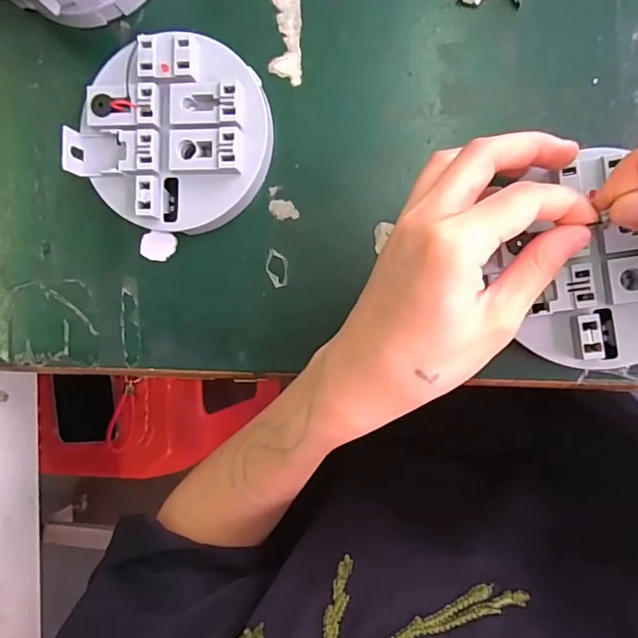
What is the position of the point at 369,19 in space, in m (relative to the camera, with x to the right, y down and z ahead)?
(0.027, -0.160, 0.266)

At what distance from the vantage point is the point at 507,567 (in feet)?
0.740

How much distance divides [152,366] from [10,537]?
0.172 metres

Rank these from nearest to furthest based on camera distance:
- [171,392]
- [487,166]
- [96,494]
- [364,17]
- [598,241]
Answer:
1. [487,166]
2. [598,241]
3. [364,17]
4. [171,392]
5. [96,494]

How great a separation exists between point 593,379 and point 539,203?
10.9 cm

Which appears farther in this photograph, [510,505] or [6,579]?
[6,579]

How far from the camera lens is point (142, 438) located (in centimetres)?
59.9

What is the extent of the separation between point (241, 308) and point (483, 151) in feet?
0.483

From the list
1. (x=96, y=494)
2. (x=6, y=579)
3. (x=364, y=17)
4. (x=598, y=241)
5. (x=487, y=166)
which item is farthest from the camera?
(x=96, y=494)

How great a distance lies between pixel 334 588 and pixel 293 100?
0.246 m

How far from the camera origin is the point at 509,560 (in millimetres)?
229

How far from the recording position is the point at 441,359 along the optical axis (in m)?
0.200

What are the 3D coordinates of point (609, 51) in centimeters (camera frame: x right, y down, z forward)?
(14.5, -13.3, 24.7)

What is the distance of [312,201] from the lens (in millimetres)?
272

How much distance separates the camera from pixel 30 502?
354 mm

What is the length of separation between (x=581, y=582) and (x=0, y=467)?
0.345 m

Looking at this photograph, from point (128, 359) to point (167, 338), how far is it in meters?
0.027

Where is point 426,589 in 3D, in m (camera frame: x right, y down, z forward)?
(0.046, 0.116, 0.213)

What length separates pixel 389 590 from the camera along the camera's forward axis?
0.216 metres

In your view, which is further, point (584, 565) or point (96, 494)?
point (96, 494)

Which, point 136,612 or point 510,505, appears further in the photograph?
point 510,505

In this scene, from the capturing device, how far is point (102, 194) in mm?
275

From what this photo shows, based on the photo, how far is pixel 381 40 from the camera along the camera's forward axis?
0.265 metres
